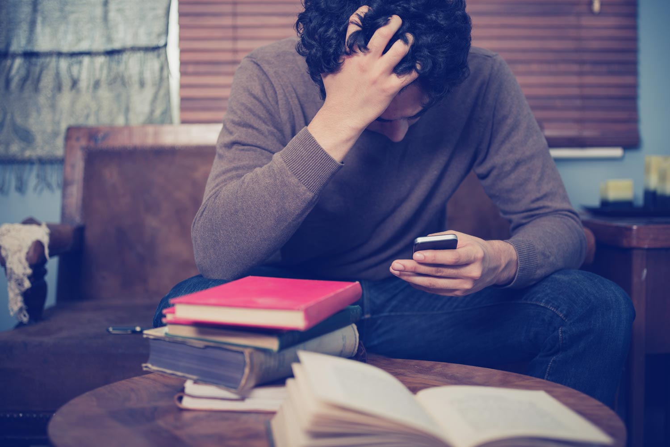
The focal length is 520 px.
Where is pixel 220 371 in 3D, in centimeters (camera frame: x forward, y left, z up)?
(54, 12, -15)

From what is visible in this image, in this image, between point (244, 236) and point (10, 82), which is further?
point (10, 82)

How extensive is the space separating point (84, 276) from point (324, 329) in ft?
4.05

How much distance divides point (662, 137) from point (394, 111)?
143 cm

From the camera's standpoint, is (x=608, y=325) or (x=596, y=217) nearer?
(x=608, y=325)

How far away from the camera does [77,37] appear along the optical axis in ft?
5.92

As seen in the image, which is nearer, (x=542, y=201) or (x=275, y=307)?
(x=275, y=307)

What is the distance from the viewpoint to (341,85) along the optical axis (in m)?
0.85

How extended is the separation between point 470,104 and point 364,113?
0.41 m

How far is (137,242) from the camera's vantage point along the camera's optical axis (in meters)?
1.60

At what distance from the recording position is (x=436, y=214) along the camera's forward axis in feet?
4.02

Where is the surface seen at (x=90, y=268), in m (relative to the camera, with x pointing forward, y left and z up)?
(1.58, 0.75, -0.14)

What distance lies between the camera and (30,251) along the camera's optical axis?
1228mm

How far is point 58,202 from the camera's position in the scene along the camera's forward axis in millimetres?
1869

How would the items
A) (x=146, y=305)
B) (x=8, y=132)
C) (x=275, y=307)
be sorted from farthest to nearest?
(x=8, y=132) → (x=146, y=305) → (x=275, y=307)

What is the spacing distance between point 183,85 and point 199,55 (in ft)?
0.39

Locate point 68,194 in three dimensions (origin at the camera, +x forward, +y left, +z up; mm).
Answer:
(1643, 848, 92)

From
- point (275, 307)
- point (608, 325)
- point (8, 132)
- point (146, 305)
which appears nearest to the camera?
point (275, 307)

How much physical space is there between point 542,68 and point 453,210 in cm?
66

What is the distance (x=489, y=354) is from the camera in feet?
3.11

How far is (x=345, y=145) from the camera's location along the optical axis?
83 cm

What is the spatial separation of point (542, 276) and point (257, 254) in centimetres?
50

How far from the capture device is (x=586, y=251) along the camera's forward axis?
1.25 m
